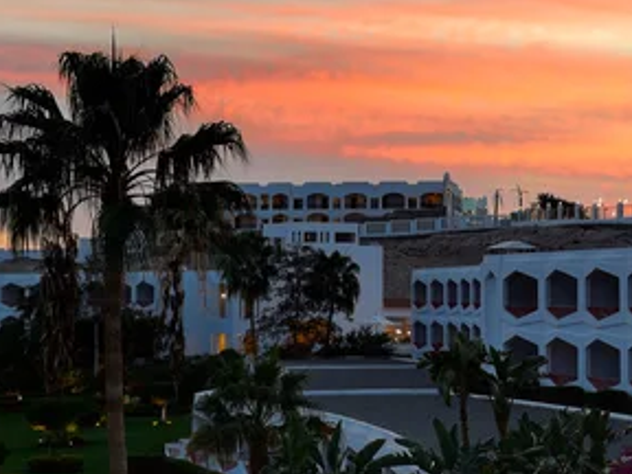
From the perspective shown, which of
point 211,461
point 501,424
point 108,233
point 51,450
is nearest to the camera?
point 108,233

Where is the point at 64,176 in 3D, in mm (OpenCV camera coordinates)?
(-3637, -879, 24386)

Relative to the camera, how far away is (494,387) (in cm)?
3356

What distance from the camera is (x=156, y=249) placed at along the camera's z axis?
940 inches

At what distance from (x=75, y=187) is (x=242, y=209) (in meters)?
2.64

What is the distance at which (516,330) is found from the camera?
217ft

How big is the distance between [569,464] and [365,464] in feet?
9.18

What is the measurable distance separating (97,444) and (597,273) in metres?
22.0

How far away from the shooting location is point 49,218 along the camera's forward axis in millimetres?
24637

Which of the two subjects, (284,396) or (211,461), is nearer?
(284,396)

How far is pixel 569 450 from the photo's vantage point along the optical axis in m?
22.6

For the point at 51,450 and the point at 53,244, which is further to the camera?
the point at 51,450

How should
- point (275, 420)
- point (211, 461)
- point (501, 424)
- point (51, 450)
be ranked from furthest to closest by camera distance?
point (51, 450) → point (211, 461) → point (275, 420) → point (501, 424)

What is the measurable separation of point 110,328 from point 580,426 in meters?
6.84

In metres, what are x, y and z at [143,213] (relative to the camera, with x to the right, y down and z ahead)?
(-2.46, -0.33, 24.03)

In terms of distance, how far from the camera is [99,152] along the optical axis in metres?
24.4

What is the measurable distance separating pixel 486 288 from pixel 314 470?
4528 centimetres

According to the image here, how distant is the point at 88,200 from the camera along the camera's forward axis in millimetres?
24495

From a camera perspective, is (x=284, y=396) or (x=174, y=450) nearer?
(x=284, y=396)

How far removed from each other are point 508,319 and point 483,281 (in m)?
2.85

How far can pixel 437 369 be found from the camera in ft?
116

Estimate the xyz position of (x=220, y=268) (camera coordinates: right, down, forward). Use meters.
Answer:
(-1.38, 0.46, 24.17)

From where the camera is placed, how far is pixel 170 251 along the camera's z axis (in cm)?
2395
